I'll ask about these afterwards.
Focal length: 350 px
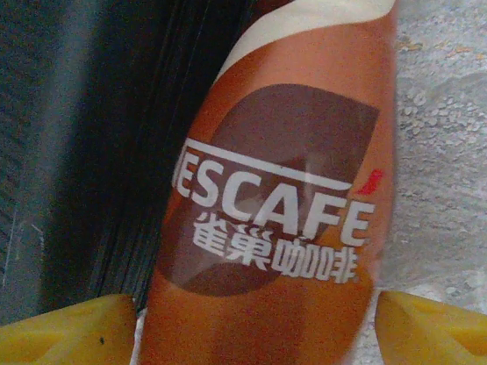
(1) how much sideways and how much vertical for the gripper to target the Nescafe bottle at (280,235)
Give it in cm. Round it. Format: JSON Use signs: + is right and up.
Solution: {"right_cm": 1, "up_cm": 3}
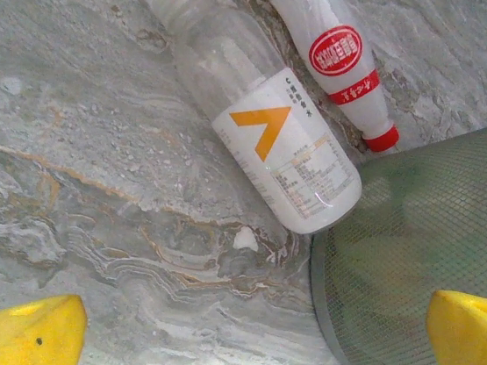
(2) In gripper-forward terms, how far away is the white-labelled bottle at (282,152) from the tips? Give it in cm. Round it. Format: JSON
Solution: {"estimate_cm": 13}
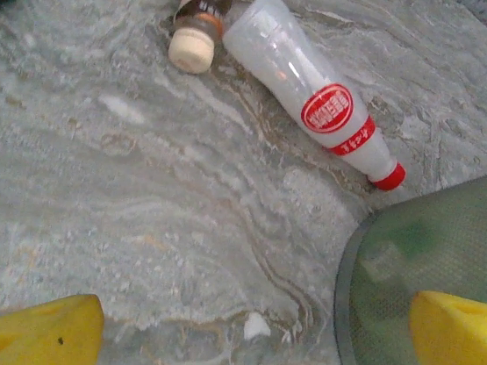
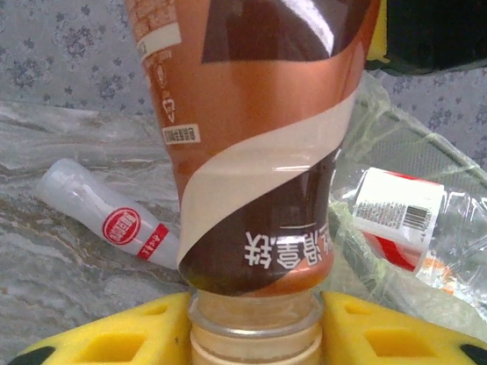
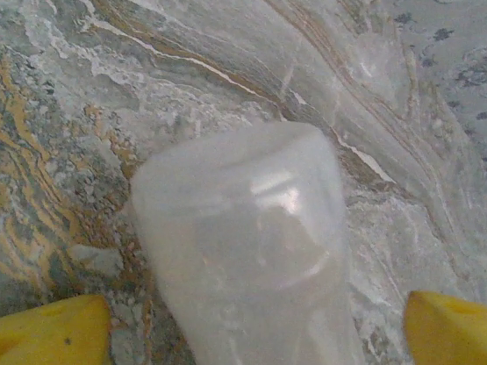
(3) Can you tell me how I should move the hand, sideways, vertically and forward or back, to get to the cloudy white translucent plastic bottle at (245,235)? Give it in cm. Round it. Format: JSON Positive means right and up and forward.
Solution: {"right_cm": 0, "up_cm": 3, "forward_cm": -1}
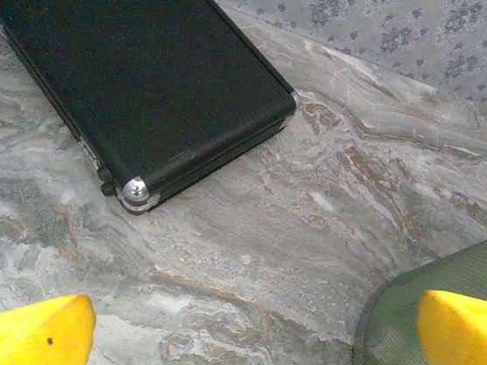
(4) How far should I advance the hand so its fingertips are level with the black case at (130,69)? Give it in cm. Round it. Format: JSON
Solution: {"estimate_cm": 26}
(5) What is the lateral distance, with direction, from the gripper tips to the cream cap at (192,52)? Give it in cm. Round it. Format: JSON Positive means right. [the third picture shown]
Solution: {"right_cm": -4}
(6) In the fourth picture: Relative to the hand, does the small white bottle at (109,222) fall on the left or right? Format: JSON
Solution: {"estimate": "left"}
